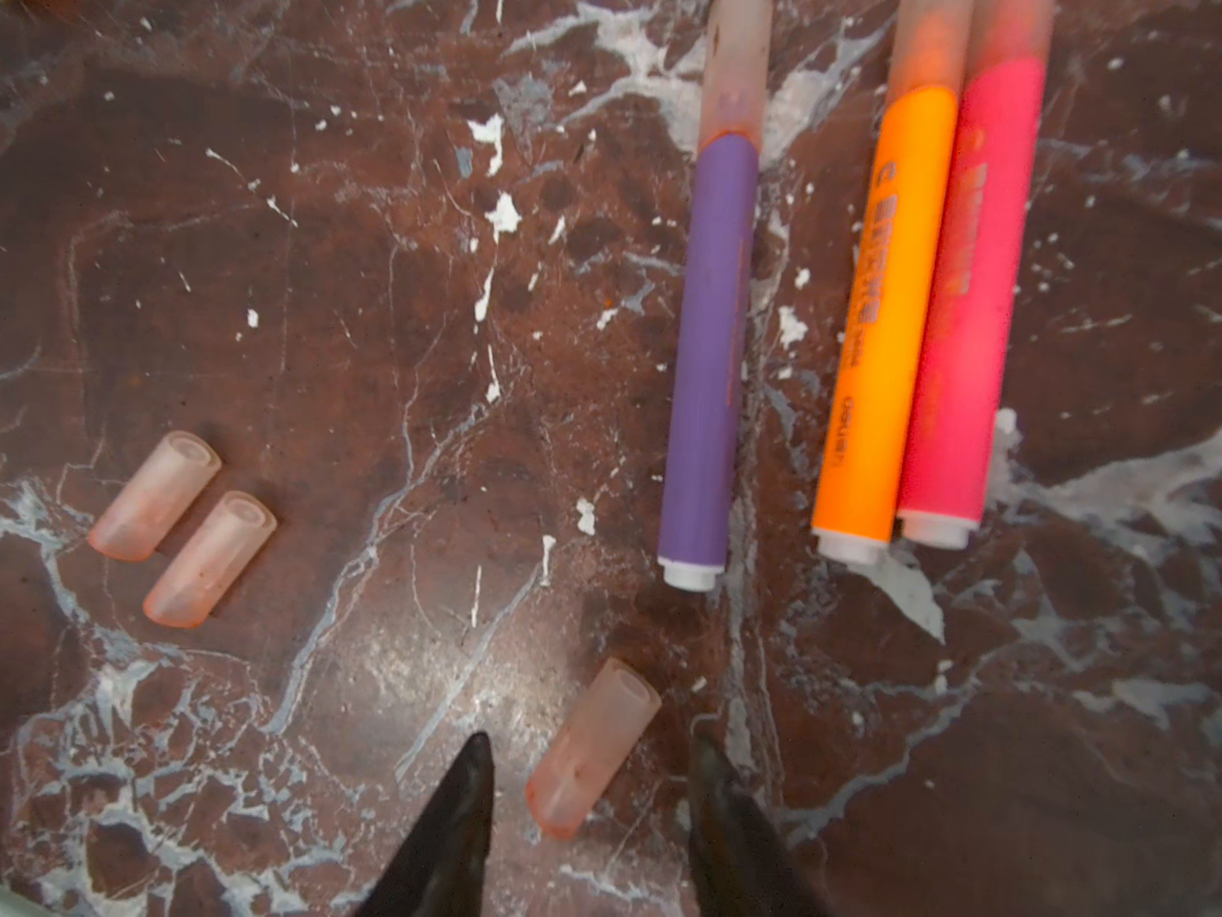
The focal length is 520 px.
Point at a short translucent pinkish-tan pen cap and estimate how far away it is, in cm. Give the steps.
Position in the image: (610, 717)
Edge pixels: (559, 731), (617, 770)
Apparent size = sqrt((617 - 559)^2 + (770 - 731)^2) = 70 px
Physical size: about 1.6 cm
Depth = focal length * physical size / apparent size = 520 * 1.6 / 70 = 11.9 cm
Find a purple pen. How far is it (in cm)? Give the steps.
Position in the image: (737, 33)
Edge pixels: (684, 291), (748, 297)
Apparent size = sqrt((748 - 684)^2 + (297 - 291)^2) = 64 px
Physical size: about 1.5 cm
Depth = focal length * physical size / apparent size = 520 * 1.5 / 64 = 12.2 cm
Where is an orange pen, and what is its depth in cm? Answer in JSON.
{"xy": [895, 253], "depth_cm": 11.2}
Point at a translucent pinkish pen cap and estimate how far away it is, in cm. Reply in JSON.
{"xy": [182, 463], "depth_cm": 14.7}
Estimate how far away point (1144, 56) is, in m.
0.12
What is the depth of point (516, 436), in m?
0.14
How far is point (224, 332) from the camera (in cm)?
16.0
